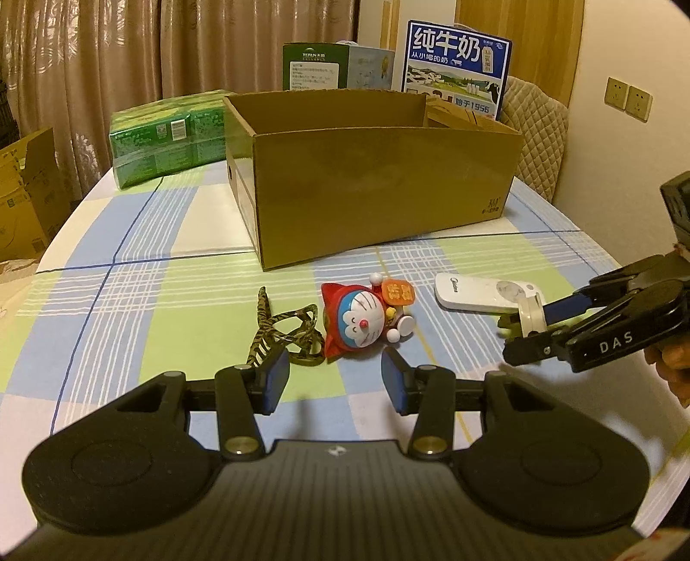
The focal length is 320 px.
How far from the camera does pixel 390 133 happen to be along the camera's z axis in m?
0.258

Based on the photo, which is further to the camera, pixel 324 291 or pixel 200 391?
pixel 324 291

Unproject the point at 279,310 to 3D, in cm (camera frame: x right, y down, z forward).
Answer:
(-4.7, 2.9, 26.3)

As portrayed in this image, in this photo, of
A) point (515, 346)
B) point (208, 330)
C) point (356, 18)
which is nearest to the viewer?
point (515, 346)

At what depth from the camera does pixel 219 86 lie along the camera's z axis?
122.2cm

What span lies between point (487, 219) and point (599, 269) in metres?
0.186

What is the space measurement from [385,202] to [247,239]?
15.1 centimetres

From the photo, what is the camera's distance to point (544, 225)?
1.378 ft

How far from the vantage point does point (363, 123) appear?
1.528ft

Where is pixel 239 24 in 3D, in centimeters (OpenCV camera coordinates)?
(-43.0, -110.8, 106.1)

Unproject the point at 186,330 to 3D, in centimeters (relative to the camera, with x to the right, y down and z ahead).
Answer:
(-12.1, 4.5, 23.6)

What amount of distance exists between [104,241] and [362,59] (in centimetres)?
49.3

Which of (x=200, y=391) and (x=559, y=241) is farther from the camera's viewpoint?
(x=559, y=241)

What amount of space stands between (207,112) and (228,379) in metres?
0.490

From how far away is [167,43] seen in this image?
3.116 ft

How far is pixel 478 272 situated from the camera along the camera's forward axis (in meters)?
0.321

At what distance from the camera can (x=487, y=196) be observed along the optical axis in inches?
14.66

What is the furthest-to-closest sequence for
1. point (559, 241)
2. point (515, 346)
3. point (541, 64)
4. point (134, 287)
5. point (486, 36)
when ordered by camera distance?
point (541, 64) → point (486, 36) → point (559, 241) → point (134, 287) → point (515, 346)

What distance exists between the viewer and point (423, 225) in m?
0.354

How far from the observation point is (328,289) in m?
0.219

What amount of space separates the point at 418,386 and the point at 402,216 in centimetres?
25.5

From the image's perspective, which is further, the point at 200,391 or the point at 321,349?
the point at 321,349

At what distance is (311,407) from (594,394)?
24.0 cm
